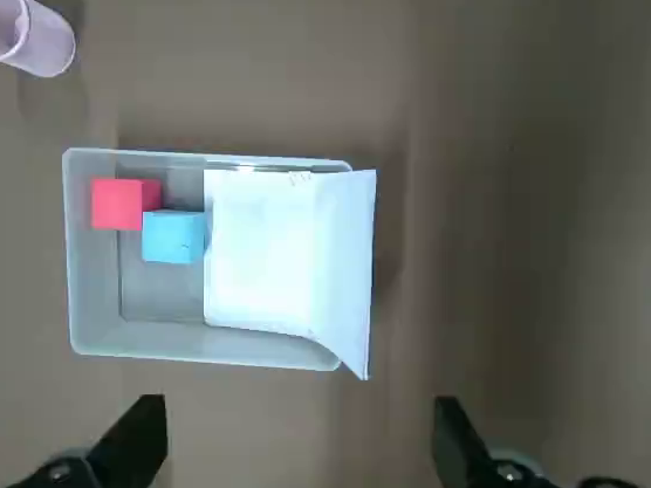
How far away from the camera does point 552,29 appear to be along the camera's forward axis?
1.837 ft

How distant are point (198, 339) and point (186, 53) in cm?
36.4

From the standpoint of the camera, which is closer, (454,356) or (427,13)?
(427,13)

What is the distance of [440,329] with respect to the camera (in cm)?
61.8

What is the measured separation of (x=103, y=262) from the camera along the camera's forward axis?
581 mm

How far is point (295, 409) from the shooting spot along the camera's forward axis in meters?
0.64

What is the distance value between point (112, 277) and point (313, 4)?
43.7 centimetres

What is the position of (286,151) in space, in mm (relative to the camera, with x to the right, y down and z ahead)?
(-50, -119, 591)

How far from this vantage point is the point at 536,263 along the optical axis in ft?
1.97

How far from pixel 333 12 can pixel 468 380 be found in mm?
518

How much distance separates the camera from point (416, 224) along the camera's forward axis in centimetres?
59.9

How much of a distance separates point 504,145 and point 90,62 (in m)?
0.54

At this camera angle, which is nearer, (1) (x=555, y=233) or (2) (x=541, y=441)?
(1) (x=555, y=233)

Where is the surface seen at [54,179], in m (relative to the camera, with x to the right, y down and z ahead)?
(-0.361, -0.086, 0.605)

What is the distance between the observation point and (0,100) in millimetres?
591

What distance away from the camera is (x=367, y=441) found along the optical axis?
2.116 feet
